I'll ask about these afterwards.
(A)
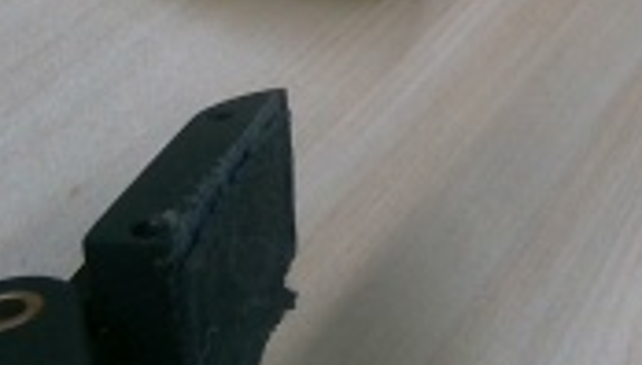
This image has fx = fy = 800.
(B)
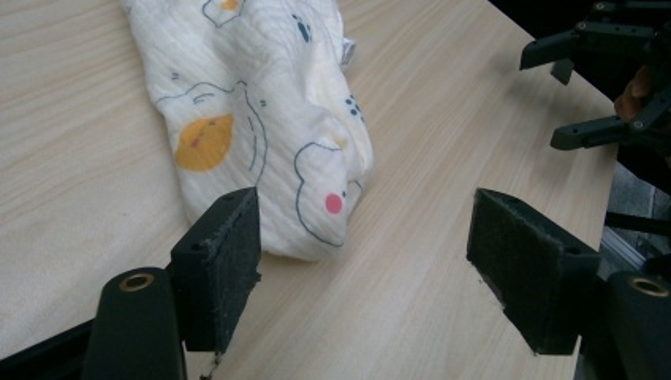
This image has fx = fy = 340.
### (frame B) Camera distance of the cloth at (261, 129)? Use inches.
5.7

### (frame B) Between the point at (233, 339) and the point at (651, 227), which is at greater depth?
point at (651, 227)

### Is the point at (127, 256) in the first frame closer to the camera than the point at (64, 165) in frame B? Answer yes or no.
yes

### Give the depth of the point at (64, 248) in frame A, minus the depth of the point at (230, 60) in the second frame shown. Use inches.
-1.1

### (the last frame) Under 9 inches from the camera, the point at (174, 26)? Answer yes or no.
yes

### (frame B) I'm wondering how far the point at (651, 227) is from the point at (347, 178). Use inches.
54.7

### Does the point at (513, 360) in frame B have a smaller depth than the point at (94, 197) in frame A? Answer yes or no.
no

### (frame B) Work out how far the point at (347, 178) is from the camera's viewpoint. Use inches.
6.2

